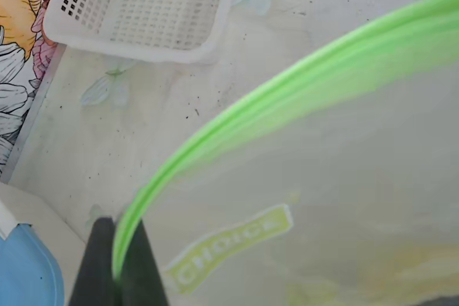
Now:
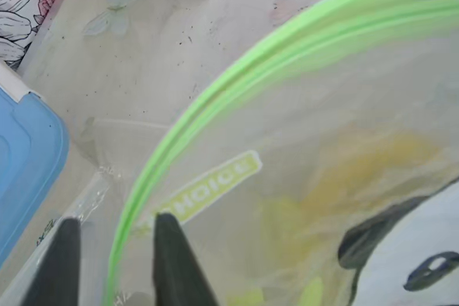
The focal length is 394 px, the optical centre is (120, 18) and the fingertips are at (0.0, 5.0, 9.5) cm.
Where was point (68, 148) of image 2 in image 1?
[63, 300]
